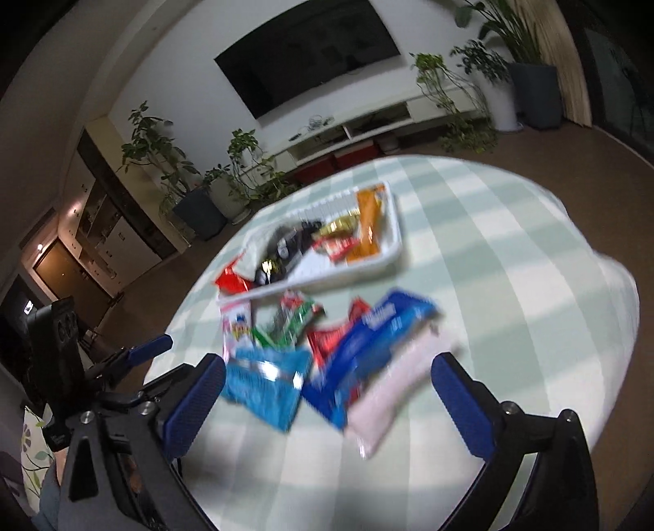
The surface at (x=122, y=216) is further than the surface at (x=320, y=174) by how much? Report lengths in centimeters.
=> 53.6 cm
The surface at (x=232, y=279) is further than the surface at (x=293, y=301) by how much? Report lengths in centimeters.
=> 6.4 cm
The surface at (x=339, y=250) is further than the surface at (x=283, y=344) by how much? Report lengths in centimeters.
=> 6.4 cm
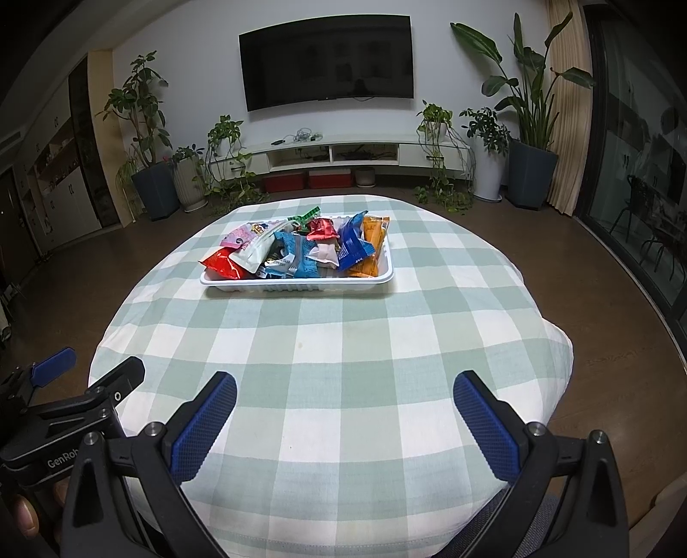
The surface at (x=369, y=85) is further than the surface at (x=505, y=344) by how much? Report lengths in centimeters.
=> 131.9 cm
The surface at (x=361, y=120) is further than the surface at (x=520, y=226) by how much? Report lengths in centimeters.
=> 28.9 cm
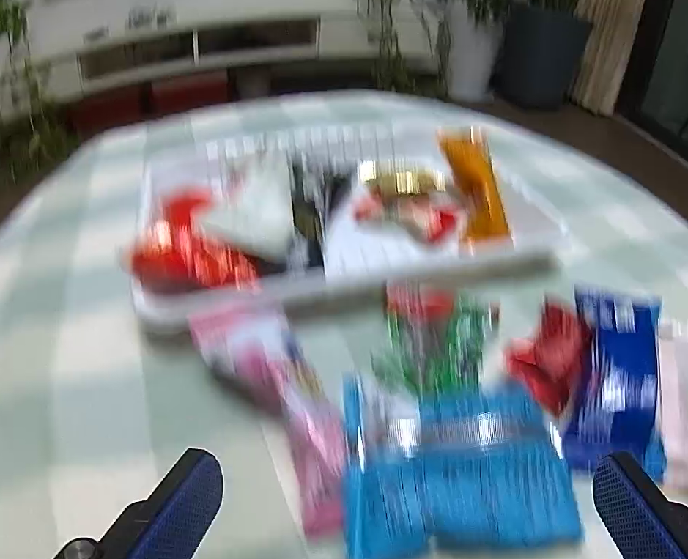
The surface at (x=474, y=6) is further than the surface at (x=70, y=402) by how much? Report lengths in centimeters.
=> 153.0 cm
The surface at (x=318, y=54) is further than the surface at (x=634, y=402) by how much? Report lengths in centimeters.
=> 156.2 cm
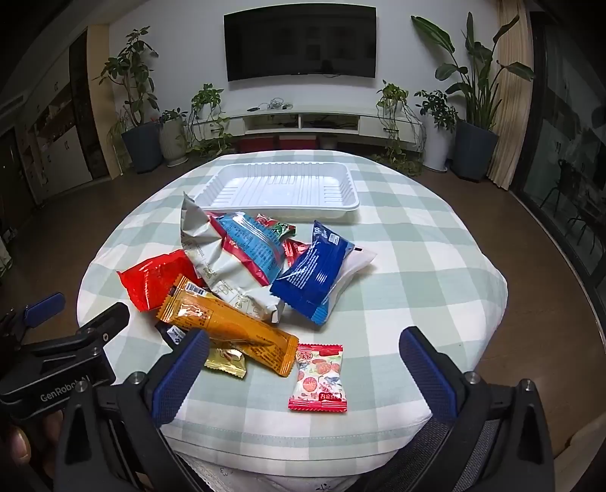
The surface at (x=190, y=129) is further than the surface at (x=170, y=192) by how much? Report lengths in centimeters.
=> 128.2 cm
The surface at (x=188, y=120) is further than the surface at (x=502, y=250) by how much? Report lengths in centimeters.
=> 70.6 cm
